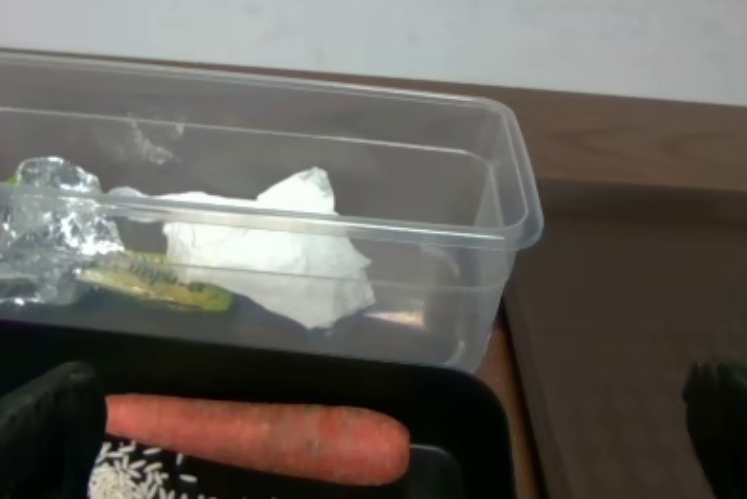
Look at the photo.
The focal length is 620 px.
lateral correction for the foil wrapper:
Left 140 mm
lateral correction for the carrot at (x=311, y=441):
Left 34 mm
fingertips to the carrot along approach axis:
99 mm
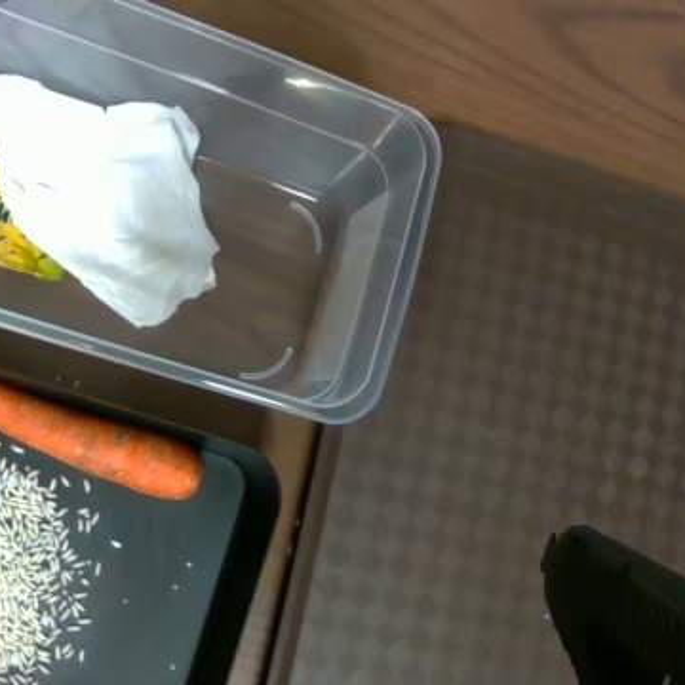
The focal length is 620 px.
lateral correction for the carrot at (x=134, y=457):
Left 55 mm
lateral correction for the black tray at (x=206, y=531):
Left 24 mm
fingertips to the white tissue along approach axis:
221 mm
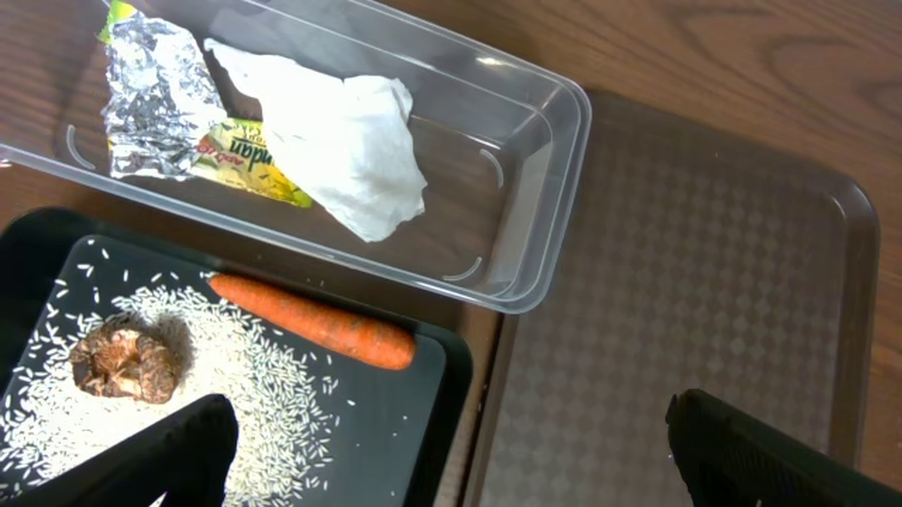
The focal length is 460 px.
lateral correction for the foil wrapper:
Left 180 mm
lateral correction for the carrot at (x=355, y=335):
Left 61 mm
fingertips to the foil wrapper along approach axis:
221 mm
